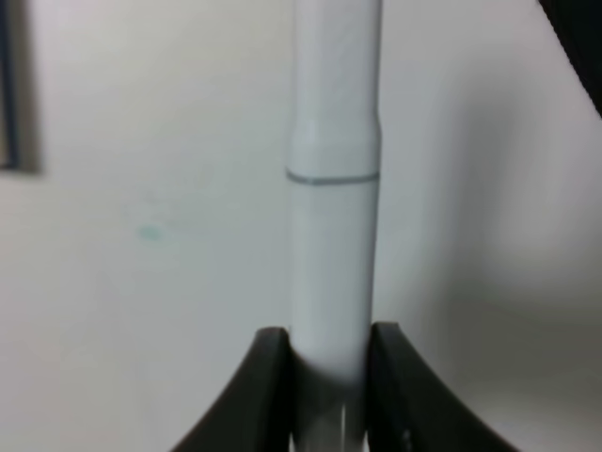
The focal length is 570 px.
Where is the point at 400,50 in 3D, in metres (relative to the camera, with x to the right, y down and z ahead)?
(0.034, -0.059, 0.196)

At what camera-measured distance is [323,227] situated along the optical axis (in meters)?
0.097

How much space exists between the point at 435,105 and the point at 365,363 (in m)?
0.121

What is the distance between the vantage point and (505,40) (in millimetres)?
193

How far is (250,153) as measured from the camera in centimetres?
20.8

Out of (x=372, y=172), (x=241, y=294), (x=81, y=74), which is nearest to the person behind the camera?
(x=372, y=172)

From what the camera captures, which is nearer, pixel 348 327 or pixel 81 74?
pixel 348 327

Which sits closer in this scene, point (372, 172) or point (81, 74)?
point (372, 172)

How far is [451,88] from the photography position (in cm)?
19.8

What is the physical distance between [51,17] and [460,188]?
154 millimetres

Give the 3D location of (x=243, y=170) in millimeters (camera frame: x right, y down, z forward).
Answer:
(-21, -19, 210)

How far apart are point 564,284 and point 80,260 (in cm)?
18.4

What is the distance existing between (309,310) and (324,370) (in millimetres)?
11

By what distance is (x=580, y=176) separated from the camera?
0.672 feet

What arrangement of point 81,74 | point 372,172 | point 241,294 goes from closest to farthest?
1. point 372,172
2. point 81,74
3. point 241,294

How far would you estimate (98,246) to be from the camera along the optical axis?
221 mm

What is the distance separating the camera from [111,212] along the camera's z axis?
0.217 m

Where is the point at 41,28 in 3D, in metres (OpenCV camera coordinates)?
(-0.089, -0.067, 0.198)

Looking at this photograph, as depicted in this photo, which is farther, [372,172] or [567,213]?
[567,213]

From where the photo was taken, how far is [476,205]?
20.9 cm

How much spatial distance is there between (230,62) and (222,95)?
0.012 m

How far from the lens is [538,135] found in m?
0.201
